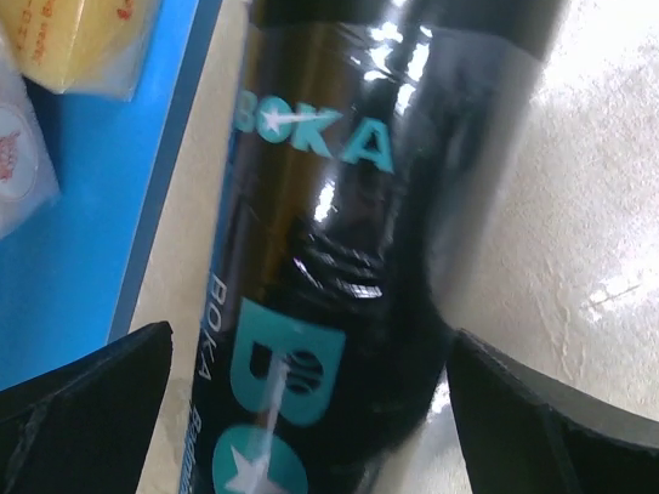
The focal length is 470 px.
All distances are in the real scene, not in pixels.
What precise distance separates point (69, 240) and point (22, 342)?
0.06m

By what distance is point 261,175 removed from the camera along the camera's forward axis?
3.58 inches

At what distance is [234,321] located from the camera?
0.10 m

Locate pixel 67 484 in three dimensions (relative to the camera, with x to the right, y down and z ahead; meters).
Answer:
(-0.050, 0.045, 0.089)

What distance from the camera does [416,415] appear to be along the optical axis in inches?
4.34

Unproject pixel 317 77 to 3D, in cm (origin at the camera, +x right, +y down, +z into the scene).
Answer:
(-0.2, -3.0, 8.4)

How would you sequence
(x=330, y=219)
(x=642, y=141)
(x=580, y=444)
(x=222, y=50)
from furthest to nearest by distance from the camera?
1. (x=222, y=50)
2. (x=642, y=141)
3. (x=330, y=219)
4. (x=580, y=444)

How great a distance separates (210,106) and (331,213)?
0.300 ft

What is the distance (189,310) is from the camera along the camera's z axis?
180 mm

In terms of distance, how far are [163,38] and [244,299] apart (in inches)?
3.82

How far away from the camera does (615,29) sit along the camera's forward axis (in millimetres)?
121

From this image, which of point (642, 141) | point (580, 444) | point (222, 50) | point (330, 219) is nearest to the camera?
point (580, 444)

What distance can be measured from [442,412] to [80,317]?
0.460 ft

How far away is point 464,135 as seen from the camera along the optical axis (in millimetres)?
90

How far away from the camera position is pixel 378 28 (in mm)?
81

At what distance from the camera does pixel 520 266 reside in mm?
140

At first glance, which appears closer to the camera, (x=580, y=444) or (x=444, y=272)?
(x=580, y=444)

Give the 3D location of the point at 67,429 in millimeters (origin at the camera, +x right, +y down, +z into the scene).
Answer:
(-50, 35, 88)

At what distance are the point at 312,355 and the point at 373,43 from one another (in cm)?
5.9

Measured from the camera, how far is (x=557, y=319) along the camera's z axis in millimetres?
140

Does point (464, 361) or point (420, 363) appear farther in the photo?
point (464, 361)

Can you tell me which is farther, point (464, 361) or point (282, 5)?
point (464, 361)

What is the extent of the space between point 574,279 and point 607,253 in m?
0.01
